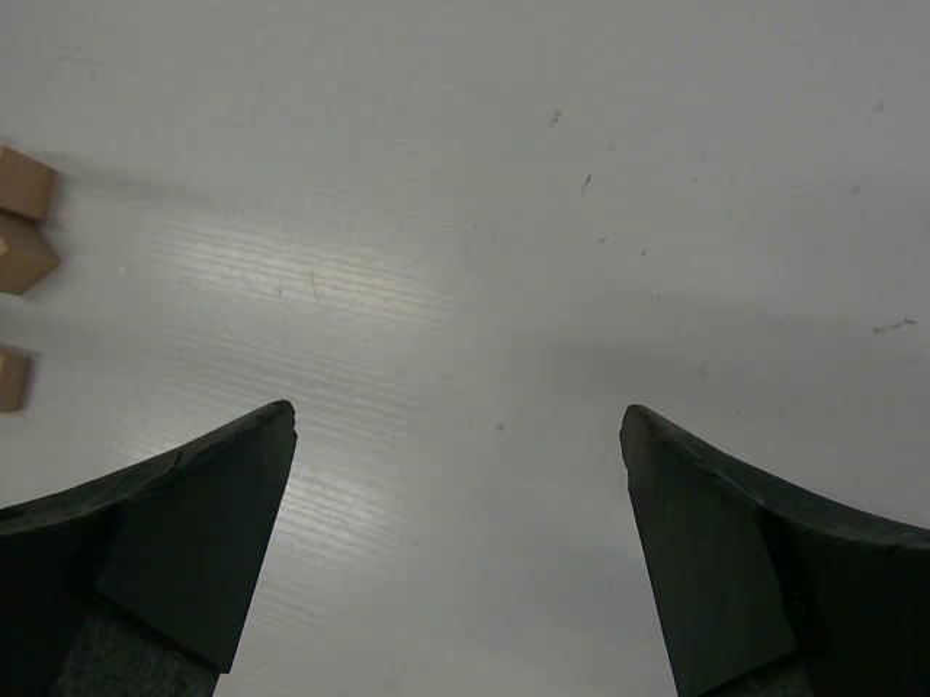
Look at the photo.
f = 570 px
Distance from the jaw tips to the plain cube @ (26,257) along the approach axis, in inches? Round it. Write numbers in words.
five inches
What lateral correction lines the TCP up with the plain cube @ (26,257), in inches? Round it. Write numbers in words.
left nine inches
